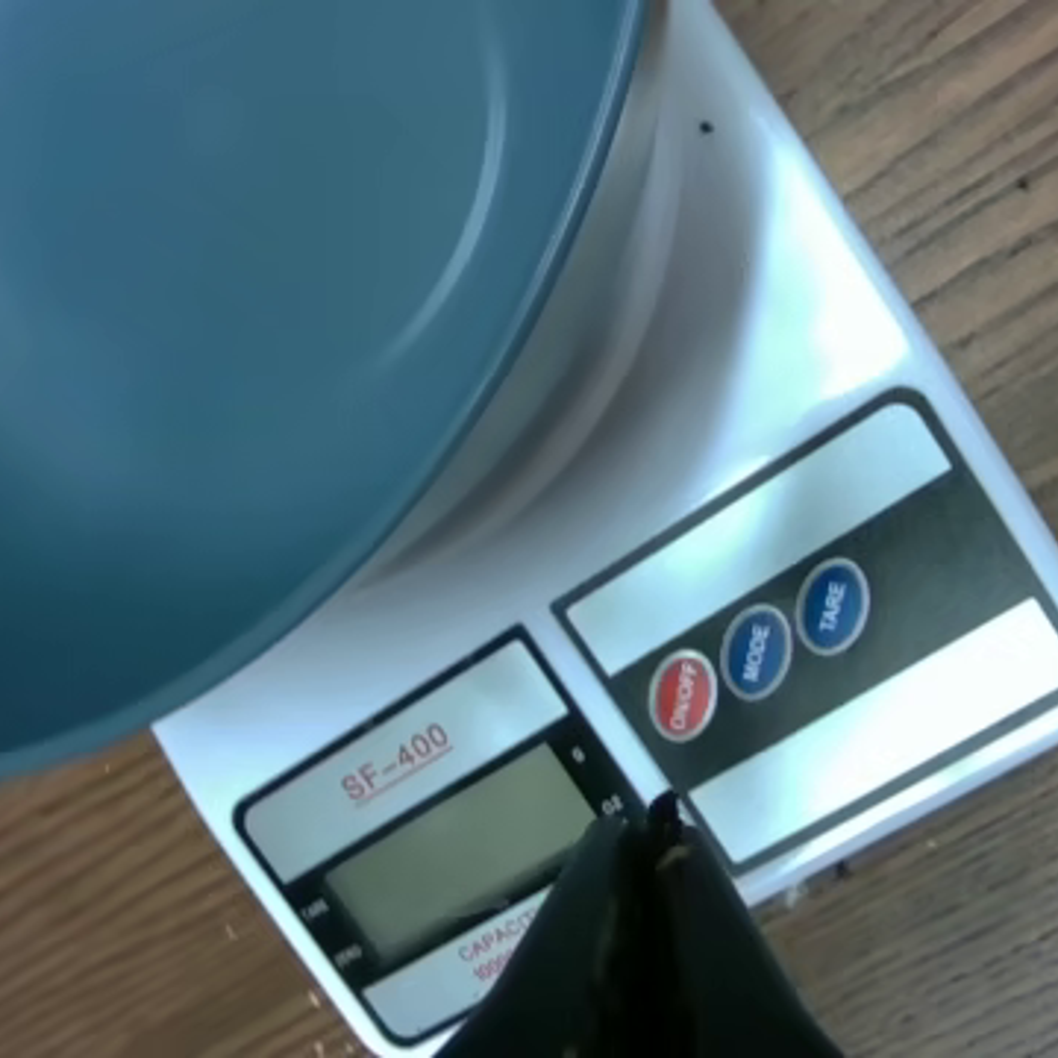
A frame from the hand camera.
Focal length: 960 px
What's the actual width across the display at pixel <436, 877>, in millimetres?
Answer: 22 millimetres
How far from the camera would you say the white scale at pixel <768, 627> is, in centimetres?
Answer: 15 centimetres
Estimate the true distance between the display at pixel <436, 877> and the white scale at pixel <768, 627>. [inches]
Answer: 3 inches
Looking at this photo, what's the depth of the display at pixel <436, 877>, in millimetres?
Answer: 170 millimetres
